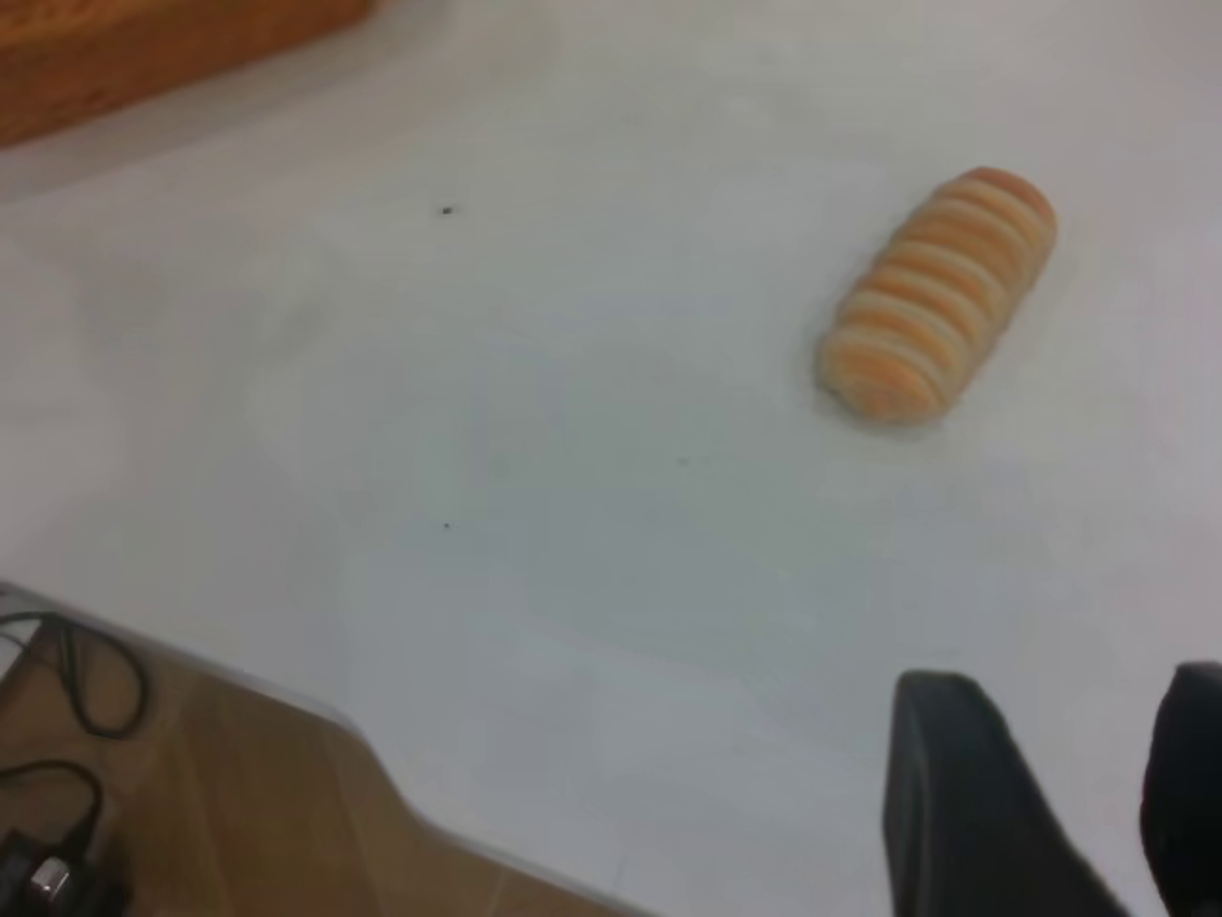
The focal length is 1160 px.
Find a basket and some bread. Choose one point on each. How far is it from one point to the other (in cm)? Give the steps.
Basket: pixel (115, 60), depth ≈ 55.4 cm
Bread: pixel (940, 297), depth ≈ 48.8 cm
Difference across the image ≈ 39.1 cm
Depth difference = 55.4 - 48.8 = 6.6 cm
Straight-line distance = √(difference across the image² + depth difference²) = √(39.1² + 6.6²) = 39.7 cm
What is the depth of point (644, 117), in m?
0.587
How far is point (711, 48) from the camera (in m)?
0.613
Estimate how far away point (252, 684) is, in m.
0.438
